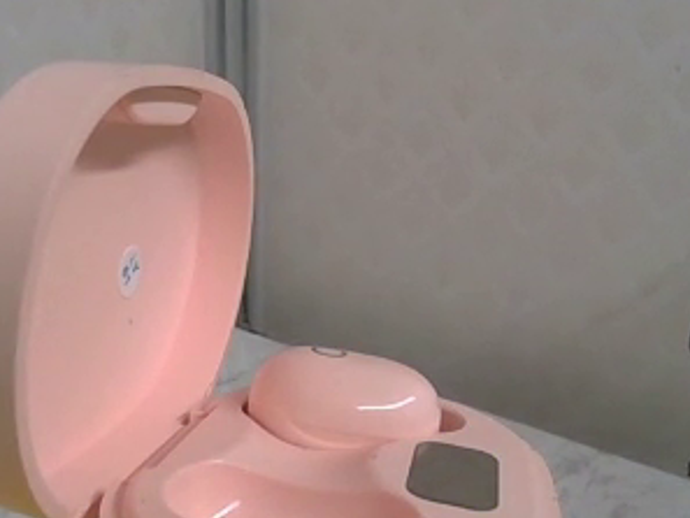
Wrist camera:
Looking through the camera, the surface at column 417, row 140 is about 76 cm away.
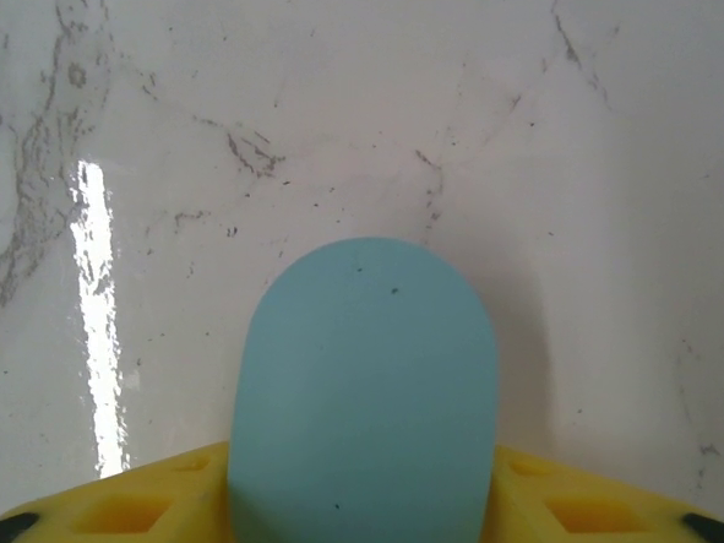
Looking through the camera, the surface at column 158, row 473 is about 7 cm away.
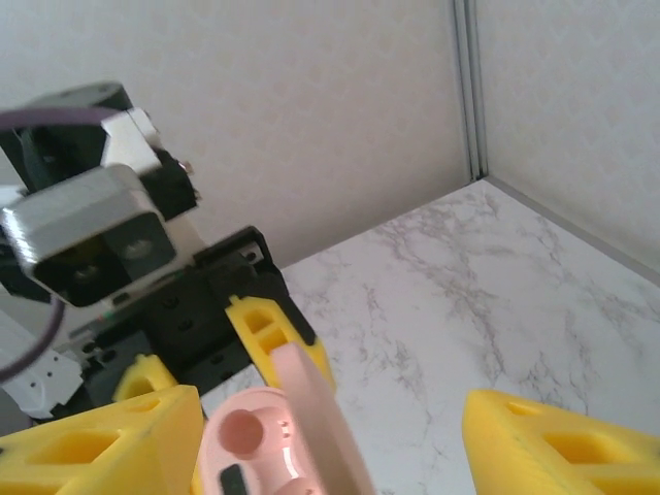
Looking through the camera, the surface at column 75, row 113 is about 15 cm away.
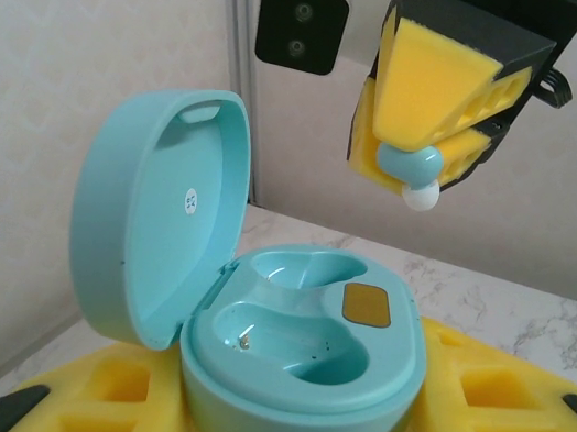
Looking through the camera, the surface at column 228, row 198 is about 10 cm away.
